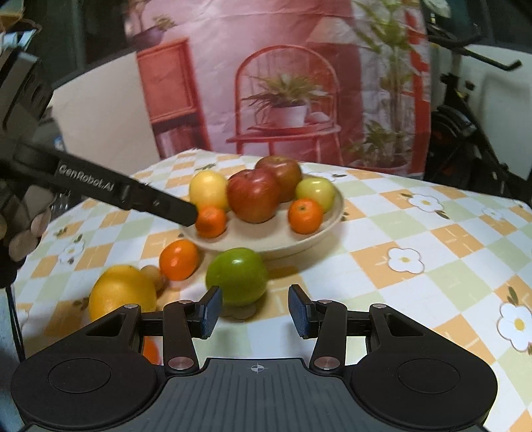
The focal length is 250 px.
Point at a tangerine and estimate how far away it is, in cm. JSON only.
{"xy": [178, 259], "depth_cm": 21.8}
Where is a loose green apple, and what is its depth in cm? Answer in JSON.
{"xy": [237, 275], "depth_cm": 17.3}
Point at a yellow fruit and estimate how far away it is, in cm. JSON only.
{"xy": [121, 292], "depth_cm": 15.0}
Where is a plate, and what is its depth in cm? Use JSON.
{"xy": [266, 240], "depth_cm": 26.2}
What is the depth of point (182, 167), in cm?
55.2
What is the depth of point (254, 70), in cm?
76.1
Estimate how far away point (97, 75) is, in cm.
88.9
